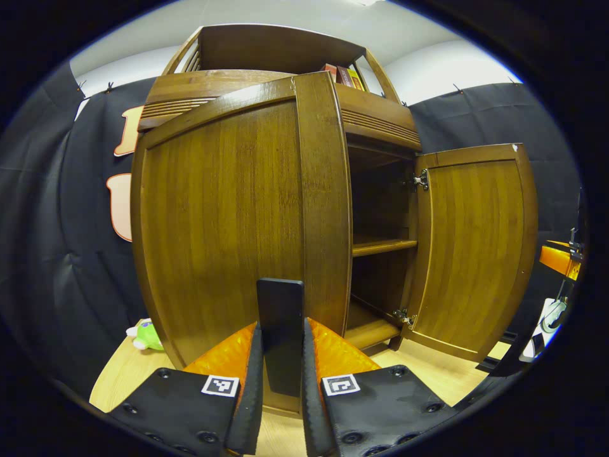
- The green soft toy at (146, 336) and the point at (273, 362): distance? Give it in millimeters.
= 572
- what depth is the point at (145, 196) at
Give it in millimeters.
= 208
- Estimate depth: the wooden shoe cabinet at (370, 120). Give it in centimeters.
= 34
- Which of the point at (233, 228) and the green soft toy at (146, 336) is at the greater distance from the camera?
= green soft toy at (146, 336)
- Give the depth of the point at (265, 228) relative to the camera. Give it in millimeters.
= 174
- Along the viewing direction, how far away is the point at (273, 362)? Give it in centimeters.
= 13
